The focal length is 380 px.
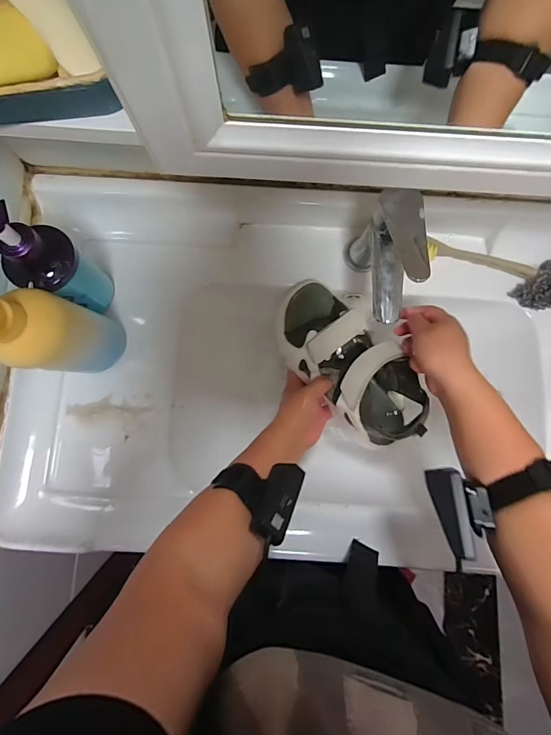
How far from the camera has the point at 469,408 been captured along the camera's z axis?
0.382m

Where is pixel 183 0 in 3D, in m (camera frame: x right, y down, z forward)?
(-0.033, -0.130, 0.115)

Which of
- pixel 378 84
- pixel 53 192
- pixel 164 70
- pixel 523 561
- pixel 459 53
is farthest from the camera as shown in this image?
pixel 378 84

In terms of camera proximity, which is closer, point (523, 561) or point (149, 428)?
point (523, 561)

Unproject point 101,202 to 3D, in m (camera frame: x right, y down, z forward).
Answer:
(-0.234, -0.225, 0.473)

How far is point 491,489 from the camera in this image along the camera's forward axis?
1.138ft

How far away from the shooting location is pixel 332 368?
19.39 inches

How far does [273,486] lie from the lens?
1.308ft

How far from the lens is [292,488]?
1.294ft

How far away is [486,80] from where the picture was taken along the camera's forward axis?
0.354 meters

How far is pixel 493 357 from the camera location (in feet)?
1.856

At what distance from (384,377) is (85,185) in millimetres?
469

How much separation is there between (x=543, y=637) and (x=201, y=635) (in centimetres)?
24.3

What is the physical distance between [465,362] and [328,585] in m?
0.268

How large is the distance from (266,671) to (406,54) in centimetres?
75.3

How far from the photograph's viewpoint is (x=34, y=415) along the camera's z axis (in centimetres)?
47.3

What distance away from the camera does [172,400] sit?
0.513m

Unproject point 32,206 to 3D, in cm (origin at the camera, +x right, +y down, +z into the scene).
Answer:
(-32.5, -21.9, 46.9)

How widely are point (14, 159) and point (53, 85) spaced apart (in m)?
0.342

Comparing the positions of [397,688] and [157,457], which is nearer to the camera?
[397,688]

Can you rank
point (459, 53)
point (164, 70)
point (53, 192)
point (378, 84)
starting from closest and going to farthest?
point (164, 70), point (459, 53), point (53, 192), point (378, 84)

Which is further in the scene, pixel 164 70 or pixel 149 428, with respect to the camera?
pixel 149 428

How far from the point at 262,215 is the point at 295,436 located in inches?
11.81
